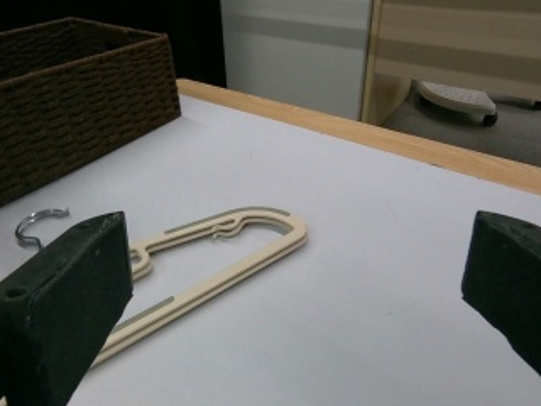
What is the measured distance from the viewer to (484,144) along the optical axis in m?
1.60

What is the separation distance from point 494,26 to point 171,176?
124.3 cm

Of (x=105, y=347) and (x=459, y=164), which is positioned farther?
(x=459, y=164)

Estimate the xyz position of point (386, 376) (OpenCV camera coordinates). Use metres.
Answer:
(0.076, 0.114, 0.243)

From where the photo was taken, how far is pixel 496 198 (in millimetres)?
380

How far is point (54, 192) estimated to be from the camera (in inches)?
16.75

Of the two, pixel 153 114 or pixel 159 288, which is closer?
pixel 159 288

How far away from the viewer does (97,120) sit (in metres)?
0.46

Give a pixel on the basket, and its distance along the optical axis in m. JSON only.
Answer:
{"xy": [73, 93], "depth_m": 0.422}

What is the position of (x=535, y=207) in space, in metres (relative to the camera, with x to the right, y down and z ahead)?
(0.263, 0.004, 0.368)

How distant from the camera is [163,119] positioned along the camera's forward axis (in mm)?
539

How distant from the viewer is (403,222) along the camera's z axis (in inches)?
14.12

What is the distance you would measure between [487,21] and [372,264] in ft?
4.07

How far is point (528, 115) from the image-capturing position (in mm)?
1784

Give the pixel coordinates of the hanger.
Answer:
(278, 254)

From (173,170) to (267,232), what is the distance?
0.17 metres

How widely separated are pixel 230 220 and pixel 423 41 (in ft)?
4.19

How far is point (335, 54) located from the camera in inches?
58.66

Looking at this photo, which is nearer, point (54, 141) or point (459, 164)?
point (54, 141)

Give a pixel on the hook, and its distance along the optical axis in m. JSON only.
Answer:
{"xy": [26, 225], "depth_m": 0.379}
